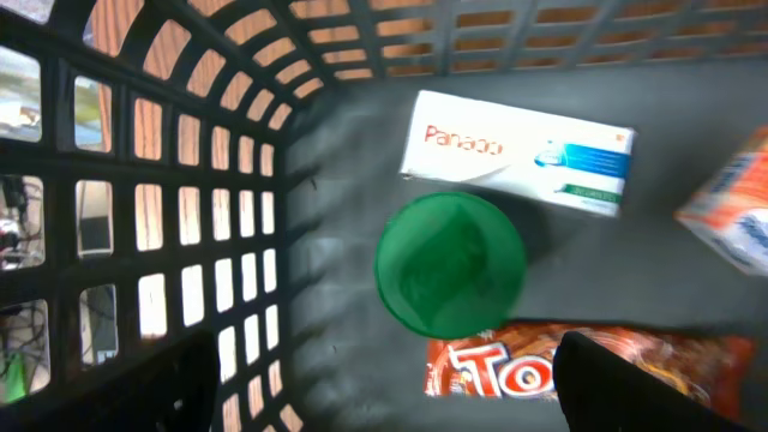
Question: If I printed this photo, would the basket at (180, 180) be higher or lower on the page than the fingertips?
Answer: The basket at (180, 180) is higher in the photo.

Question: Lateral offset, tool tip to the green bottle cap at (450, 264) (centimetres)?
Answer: I'd say 2.7 cm to the right.

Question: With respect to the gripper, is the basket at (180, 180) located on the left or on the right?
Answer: left

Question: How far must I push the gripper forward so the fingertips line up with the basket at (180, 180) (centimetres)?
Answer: About 8.1 cm along the axis.

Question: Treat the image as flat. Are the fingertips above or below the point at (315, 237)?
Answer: The fingertips appear below the point at (315, 237) in the image.

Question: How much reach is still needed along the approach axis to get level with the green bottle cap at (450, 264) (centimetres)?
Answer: About 6.6 cm along the axis.

